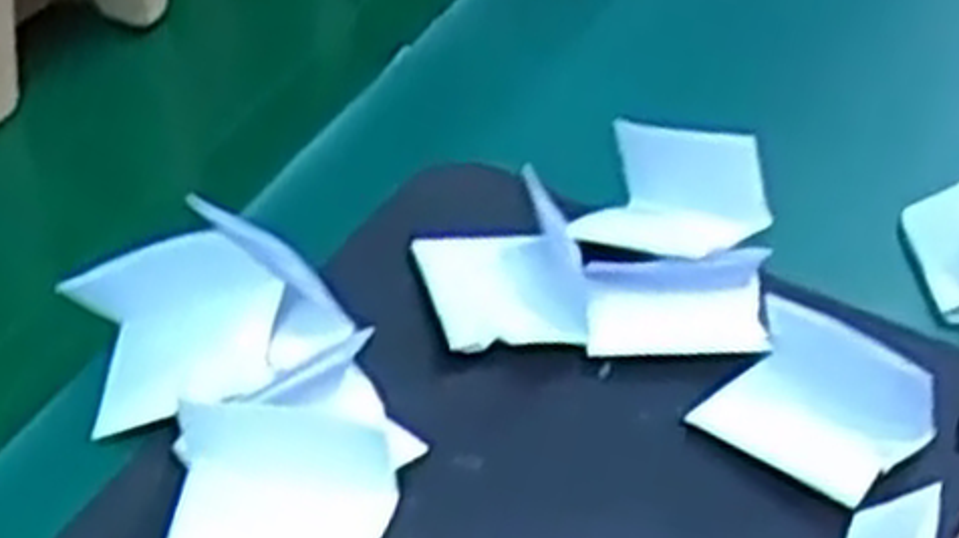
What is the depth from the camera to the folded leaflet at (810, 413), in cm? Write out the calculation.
Edges: (685, 421), (932, 382)
Actual size across the view ≈ 7.6 cm
Size in pixels = √((932 − 685)² + (421 − 382)²) = 250 px
Focal length ≈ 1560 px
Distance = focal length × actual size / size in pixels = 1560 × 7.6 / 250 = 47.4 cm
